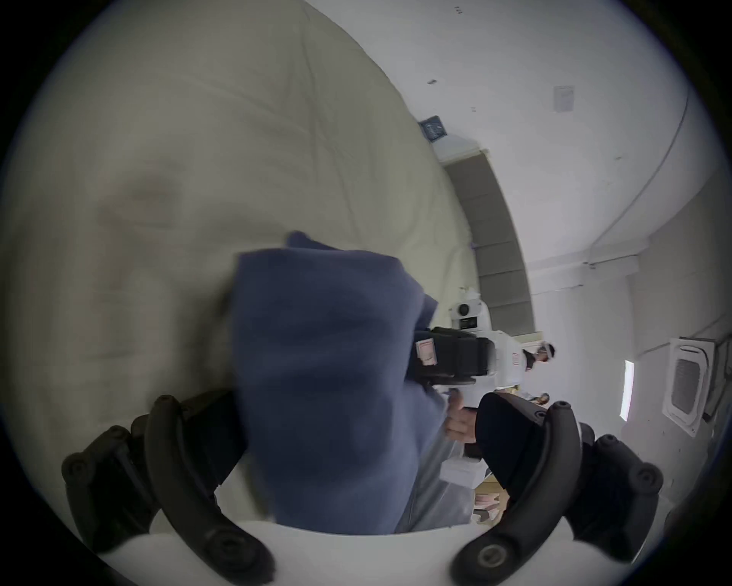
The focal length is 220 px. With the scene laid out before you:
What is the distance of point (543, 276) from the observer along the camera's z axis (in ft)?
7.06

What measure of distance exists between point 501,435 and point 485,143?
1595 millimetres

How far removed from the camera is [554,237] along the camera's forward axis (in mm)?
1727

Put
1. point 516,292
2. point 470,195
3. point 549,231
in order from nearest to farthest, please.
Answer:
point 516,292
point 470,195
point 549,231

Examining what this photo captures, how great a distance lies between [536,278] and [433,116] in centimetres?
237.1

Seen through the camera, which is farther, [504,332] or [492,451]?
[504,332]

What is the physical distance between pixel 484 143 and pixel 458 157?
0.21 m

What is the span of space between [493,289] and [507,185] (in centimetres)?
116.7

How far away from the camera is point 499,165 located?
4.017 ft

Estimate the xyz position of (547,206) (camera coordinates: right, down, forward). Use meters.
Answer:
(1.798, -0.876, 1.541)

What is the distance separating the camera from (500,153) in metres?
1.11

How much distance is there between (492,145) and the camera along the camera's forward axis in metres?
1.05

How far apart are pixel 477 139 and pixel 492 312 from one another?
42.14 inches

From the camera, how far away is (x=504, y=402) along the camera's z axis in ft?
0.23

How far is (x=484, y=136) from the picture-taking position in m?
0.98

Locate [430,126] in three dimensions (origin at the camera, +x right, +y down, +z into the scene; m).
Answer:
(0.362, -0.953, 0.958)

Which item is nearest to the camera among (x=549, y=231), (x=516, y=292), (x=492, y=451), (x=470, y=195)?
(x=492, y=451)

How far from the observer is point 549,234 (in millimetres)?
1738

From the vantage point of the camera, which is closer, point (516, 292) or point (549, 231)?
point (516, 292)

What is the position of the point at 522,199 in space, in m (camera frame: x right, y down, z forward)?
(1.491, -0.905, 1.587)

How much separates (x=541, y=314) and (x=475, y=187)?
2152 mm

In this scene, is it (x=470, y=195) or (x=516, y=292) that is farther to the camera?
(x=470, y=195)

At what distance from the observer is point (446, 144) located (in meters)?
1.09
